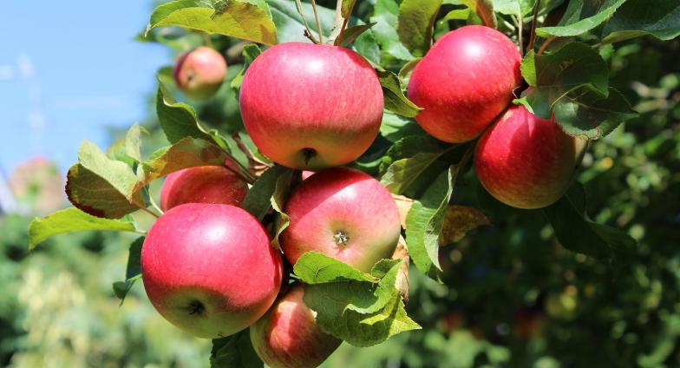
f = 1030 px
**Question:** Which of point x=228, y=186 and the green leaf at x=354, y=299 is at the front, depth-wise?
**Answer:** The green leaf at x=354, y=299.

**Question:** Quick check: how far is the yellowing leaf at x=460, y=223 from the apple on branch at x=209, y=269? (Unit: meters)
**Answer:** 0.174 meters.

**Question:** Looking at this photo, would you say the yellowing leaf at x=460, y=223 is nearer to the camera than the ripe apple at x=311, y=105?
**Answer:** No.

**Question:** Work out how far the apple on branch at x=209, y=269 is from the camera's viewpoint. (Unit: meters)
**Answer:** 0.523 meters.

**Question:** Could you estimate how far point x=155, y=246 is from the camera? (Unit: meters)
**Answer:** 0.532 meters.

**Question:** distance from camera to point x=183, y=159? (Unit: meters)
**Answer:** 0.564 meters.

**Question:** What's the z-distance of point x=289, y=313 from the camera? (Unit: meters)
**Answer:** 0.552 meters.

